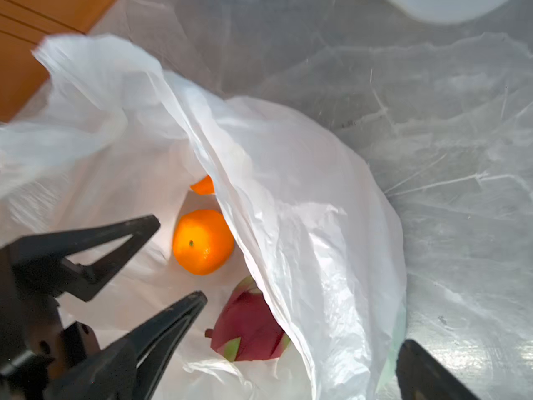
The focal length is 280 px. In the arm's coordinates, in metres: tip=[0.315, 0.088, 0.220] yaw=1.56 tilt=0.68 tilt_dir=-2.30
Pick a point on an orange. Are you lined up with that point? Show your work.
Orange: at (203, 242)
Spot straight below the gripper: (321, 293)
Gap right in the image ~ -0.177 m
Gap up in the image ~ -0.011 m, after correcting for the viewing angle (in raw pixels, the point is above the landing spot)
Image right, in the arm's axes = (cos(yaw), sin(yaw)) = (cos(1.56), sin(1.56)) = (0.011, 1.000)
Image up, in the arm's axes = (-sin(yaw), cos(yaw)) = (-1.000, 0.011)
Move = gap right * image right + gap up * image up = -0.177 * (0.011, 1.000) + (-0.011) * (-1.000, 0.011) = (0.009, -0.177) m
Target = tip + move = (0.315, 0.088) + (0.009, -0.177) = (0.324, -0.089) m
Distance to move = sqrt(0.009**2 + (-0.177)**2) = 0.177 m
Lined up (within 0.02 m)? 0.177 >= 0.02, so no
